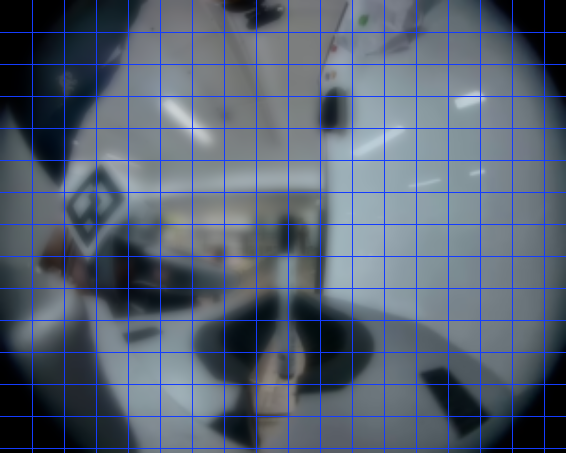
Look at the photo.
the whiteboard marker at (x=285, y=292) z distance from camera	0.11 m.
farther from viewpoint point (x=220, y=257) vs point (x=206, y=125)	Point (x=206, y=125).
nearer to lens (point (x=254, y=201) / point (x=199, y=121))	Point (x=199, y=121).
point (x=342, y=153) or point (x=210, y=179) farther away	Point (x=210, y=179).
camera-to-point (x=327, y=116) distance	0.26 m.
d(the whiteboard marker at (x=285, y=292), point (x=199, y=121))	3.40 m.
